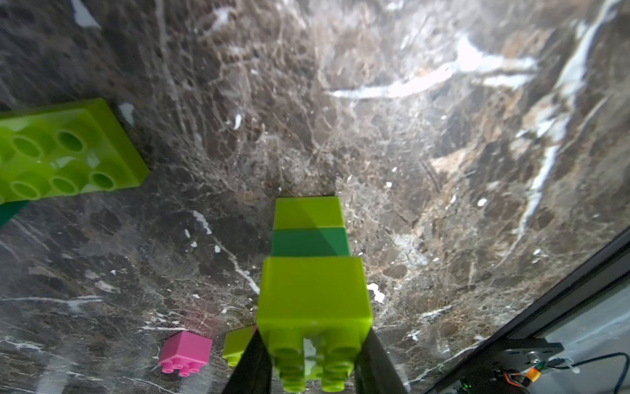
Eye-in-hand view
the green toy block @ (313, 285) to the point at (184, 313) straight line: 0.172 meters
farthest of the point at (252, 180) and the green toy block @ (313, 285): the point at (252, 180)
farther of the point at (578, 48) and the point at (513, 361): the point at (513, 361)
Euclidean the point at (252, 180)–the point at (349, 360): 0.077 meters
